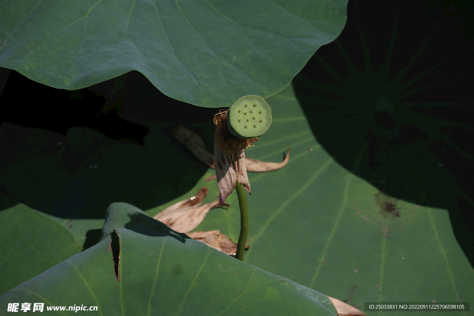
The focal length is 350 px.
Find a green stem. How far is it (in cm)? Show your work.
Location: (242, 220)
Opposite edges: (240, 183), (242, 260)
Size in the image = √((242 − 240)² + (260 − 183)²) = 77 px
Actual size ≈ 8.4 cm
Distance from the camera = focal length × actual size / size in the image = 350 × 8.4 / 77 = 38.2 cm
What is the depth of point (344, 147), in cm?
56.3
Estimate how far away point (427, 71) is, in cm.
55.3
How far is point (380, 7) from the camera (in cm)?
56.5
